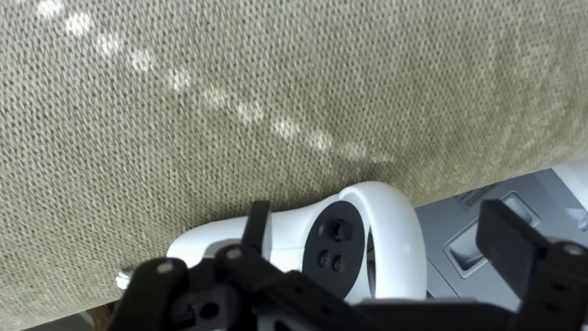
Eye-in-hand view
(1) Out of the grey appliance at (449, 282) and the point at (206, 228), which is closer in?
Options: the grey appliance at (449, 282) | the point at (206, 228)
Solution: the point at (206, 228)
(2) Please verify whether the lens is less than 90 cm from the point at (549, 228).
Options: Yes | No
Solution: Yes
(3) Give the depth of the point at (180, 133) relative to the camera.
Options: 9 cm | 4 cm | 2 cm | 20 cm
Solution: 20 cm
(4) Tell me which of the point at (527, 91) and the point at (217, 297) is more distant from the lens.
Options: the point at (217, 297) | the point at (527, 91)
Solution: the point at (527, 91)
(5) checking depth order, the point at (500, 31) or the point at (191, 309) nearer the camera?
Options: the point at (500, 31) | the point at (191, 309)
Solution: the point at (191, 309)
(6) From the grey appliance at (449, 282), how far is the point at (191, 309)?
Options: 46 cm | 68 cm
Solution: 46 cm
